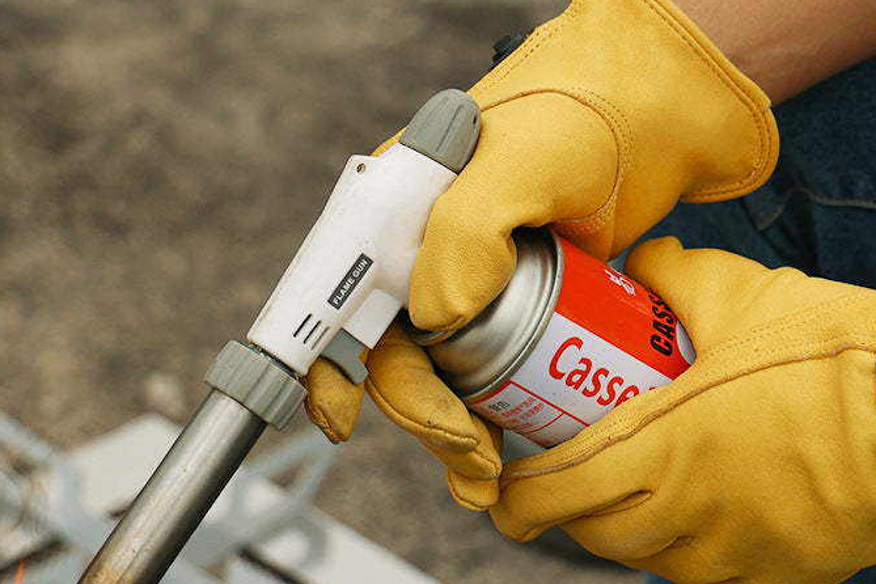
the butane gas canister grasp width - 6 centimeters
estimated 3D distance, the yellow leather work glove @ [579, 153] to the flame gun torch @ [286, 345] - 11 centimeters
the yellow leather work glove @ [579, 153] depth - 60 centimeters
estimated depth of the flame gun torch - 59 centimeters
camera-to-metal torch nozzle distance - 57 centimeters
